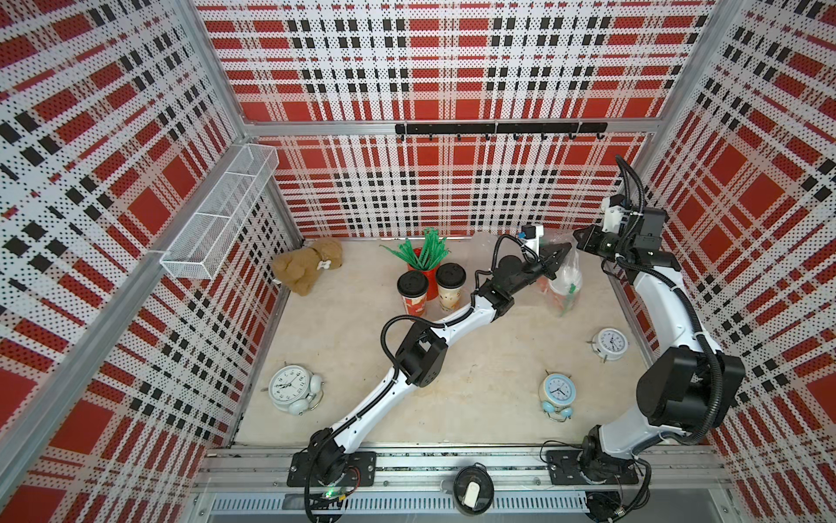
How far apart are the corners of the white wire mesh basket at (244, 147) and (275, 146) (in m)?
0.078
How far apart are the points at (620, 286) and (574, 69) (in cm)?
72.6
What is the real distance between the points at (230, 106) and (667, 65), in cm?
113.5
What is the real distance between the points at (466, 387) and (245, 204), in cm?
72.6
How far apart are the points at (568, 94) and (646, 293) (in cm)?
59.6
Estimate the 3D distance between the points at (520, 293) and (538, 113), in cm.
51.4
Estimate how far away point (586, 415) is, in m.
0.827
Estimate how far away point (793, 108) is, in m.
0.594
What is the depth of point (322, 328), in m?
0.988
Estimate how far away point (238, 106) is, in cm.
86.6
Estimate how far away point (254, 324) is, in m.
0.988
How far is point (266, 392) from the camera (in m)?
0.821
